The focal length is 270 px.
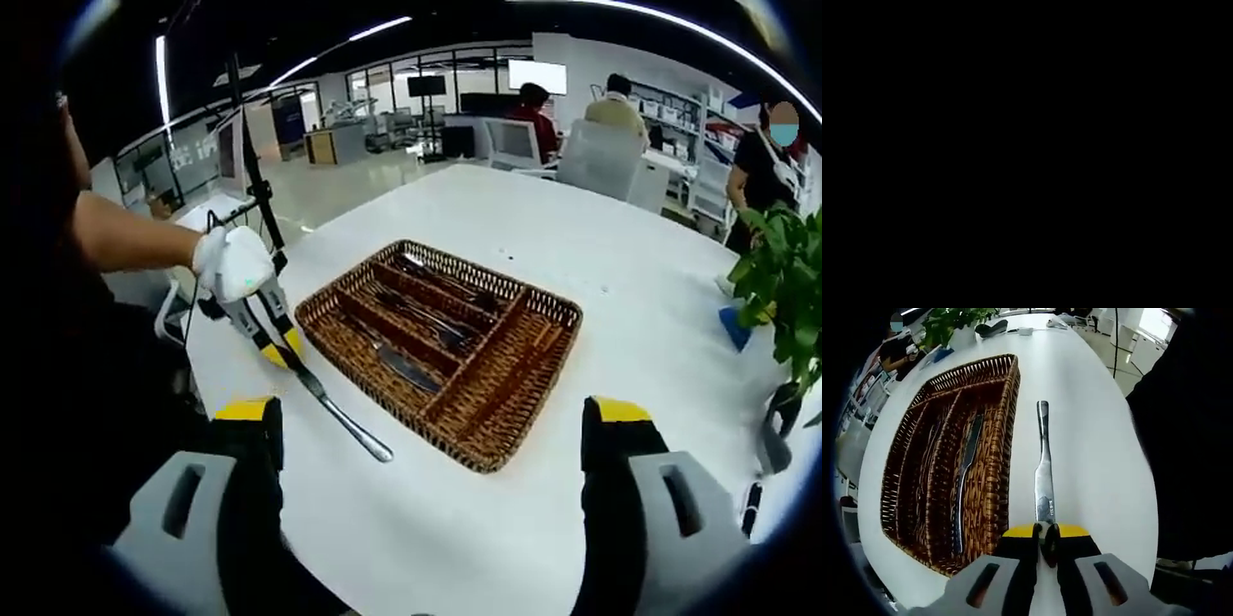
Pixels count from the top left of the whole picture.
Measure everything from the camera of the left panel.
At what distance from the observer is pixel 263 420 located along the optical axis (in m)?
0.08

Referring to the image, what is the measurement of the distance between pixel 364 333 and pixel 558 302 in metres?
0.29

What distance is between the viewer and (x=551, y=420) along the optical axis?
27.4 cm

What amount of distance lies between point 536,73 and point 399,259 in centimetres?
323.1

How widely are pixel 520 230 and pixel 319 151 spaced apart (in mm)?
5013

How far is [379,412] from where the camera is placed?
0.30 metres

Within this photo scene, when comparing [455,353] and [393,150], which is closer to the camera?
[455,353]

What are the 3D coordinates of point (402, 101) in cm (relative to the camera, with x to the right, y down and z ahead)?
(-47.6, -404.8, 487.5)

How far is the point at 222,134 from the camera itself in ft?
1.80

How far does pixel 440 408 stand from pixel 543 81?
3419 mm

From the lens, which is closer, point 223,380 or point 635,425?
point 635,425

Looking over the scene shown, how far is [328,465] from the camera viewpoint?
9.72 inches

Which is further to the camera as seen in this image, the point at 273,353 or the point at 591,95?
the point at 591,95

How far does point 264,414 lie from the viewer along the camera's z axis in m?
0.08

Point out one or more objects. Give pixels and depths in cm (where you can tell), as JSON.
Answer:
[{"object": "knife", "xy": [344, 421], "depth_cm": 29.4}, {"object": "tray", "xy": [561, 337], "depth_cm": 35.8}, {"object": "potted plant", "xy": [783, 283]}]

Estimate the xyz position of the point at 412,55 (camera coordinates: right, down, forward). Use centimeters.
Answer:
(-24.6, -490.4, 414.9)

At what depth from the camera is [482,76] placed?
404.2 cm

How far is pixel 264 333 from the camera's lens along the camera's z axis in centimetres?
29.7
